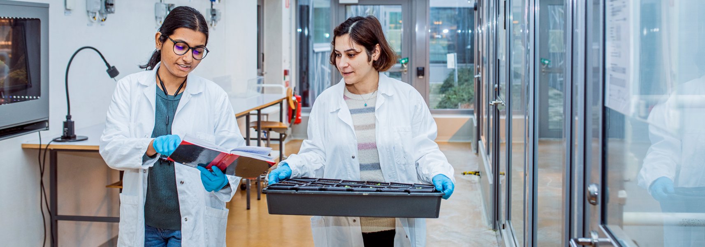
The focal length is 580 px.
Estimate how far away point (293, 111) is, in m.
5.78
